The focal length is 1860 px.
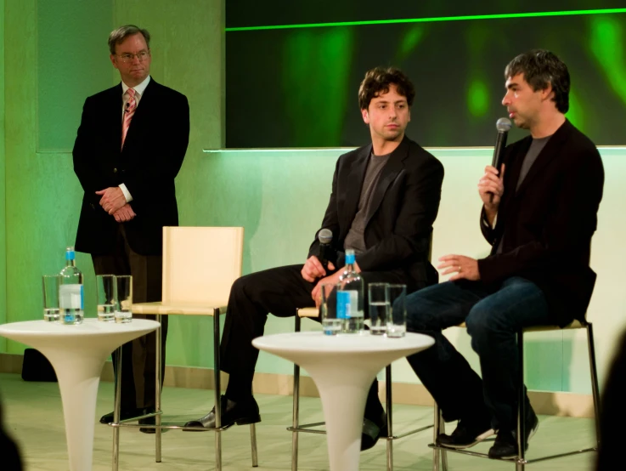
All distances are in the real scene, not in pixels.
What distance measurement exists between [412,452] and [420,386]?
82.2 inches

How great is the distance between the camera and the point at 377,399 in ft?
24.0

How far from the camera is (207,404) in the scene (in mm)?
10234

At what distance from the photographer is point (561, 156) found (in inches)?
257

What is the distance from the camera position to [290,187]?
10.8m

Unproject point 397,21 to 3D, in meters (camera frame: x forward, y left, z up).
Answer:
(9.98, -0.46, 1.15)

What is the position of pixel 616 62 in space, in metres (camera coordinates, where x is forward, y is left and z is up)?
(9.06, -1.48, 0.84)

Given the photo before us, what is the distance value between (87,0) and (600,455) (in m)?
10.5

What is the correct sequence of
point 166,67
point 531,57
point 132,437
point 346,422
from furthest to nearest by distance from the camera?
point 166,67, point 132,437, point 531,57, point 346,422

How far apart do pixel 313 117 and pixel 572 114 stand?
1.73 meters

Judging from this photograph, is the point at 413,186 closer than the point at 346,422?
No

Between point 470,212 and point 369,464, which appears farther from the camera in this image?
point 470,212

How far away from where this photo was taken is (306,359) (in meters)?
5.14

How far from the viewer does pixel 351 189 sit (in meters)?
7.76

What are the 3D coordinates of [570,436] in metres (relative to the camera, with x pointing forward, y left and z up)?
(8.54, -1.18, -0.92)

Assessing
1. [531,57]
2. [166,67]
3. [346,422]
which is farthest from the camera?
[166,67]

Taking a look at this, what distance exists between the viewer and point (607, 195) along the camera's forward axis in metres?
9.37

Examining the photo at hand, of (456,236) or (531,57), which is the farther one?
(456,236)

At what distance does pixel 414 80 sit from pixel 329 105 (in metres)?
0.65

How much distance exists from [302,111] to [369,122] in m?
2.64

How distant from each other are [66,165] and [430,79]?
10.3 feet

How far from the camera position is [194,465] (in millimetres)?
7633

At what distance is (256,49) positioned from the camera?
10734 mm
